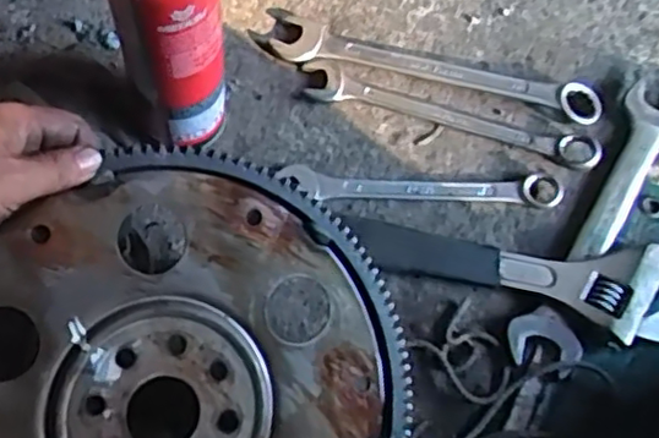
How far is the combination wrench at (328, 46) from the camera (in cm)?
57.9
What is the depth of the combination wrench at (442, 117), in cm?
56.3
